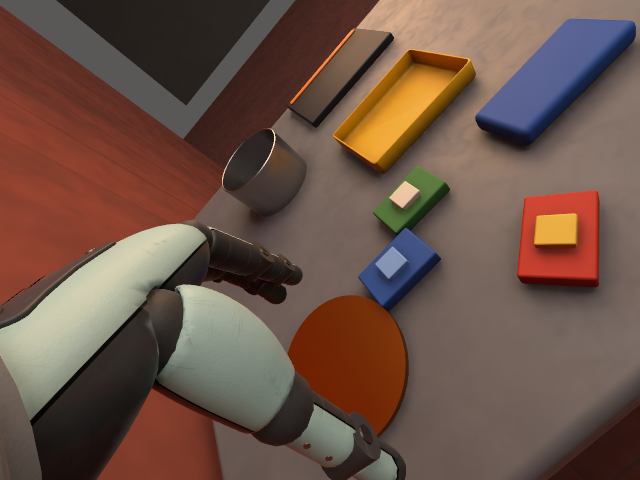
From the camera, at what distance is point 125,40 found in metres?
4.649

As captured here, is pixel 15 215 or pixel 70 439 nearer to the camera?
pixel 70 439

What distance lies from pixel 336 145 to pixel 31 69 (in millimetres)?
1349

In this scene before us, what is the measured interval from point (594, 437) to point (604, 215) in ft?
0.633

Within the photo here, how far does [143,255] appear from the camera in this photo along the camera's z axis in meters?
0.081

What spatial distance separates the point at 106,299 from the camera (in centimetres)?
6.3

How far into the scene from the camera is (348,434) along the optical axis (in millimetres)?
96

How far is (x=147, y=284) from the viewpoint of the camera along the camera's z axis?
0.240 ft

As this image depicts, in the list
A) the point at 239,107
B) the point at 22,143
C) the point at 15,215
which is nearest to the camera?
the point at 15,215

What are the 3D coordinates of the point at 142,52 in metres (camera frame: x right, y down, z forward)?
(-2.514, -2.656, 4.794)

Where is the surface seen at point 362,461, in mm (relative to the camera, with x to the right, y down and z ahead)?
(12, 63, 96)

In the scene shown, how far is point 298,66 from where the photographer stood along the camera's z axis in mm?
3203

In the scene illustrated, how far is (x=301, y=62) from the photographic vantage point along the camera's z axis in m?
3.202

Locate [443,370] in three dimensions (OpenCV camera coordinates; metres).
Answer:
(0.125, 0.132, 0.343)

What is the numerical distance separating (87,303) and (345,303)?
40.4 cm

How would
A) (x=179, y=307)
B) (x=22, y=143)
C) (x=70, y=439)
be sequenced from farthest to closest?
(x=22, y=143) → (x=179, y=307) → (x=70, y=439)

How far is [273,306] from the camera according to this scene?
0.551m

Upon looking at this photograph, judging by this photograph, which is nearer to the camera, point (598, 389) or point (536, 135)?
point (598, 389)

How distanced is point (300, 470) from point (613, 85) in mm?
552

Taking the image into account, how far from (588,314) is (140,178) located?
1.300 meters

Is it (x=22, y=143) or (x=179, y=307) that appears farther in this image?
(x=22, y=143)

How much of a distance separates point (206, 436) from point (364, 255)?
40.6 cm

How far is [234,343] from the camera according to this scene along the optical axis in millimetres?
75
